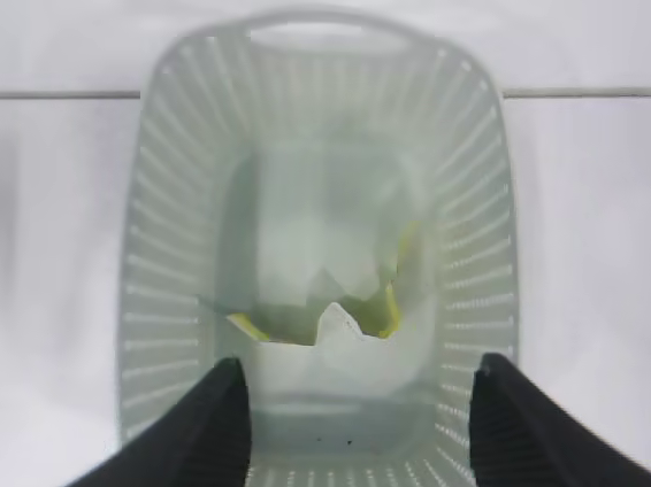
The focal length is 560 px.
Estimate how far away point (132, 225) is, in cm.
23.2
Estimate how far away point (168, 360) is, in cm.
25.8
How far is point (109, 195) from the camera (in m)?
0.308
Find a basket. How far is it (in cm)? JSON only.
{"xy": [167, 287], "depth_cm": 26.2}
